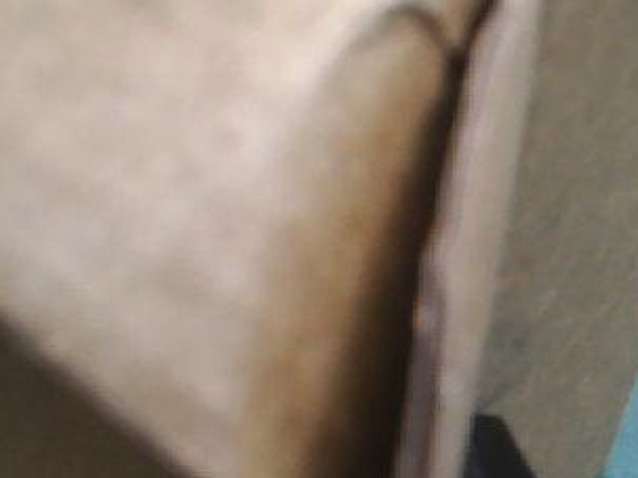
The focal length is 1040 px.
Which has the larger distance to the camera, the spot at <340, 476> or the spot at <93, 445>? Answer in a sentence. Looking at the spot at <340, 476> and the spot at <93, 445>, the one further back is the spot at <93, 445>.
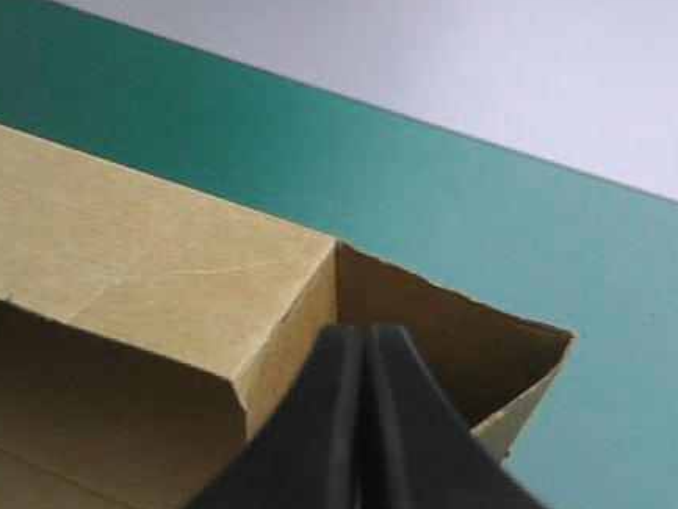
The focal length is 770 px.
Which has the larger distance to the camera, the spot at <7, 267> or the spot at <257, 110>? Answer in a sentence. Looking at the spot at <7, 267> and the spot at <257, 110>, the one further back is the spot at <257, 110>.
